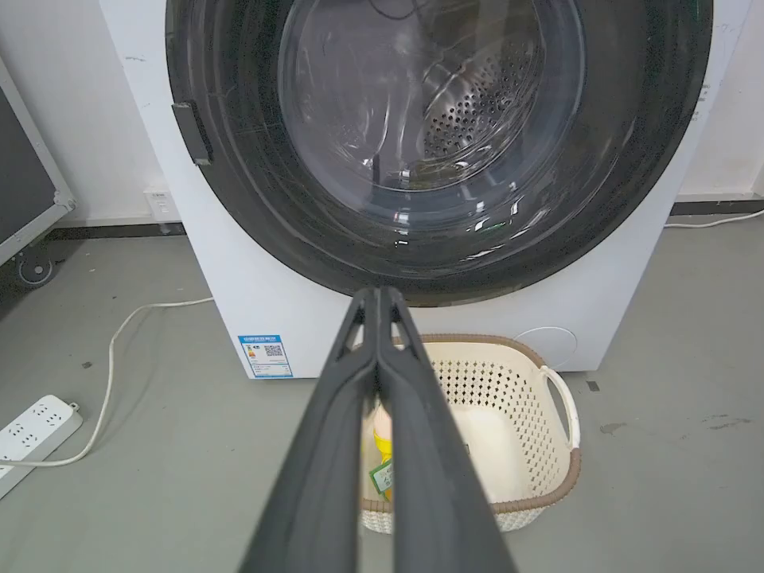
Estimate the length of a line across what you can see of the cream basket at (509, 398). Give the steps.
Real span ≈ 23.3 cm
Endpoints: (483, 335), (553, 504)
Span in pixels = √((553 − 483)² + (504 − 335)²) = 183 px
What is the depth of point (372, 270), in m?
0.470
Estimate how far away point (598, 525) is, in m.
0.514
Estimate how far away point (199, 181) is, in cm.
44.6
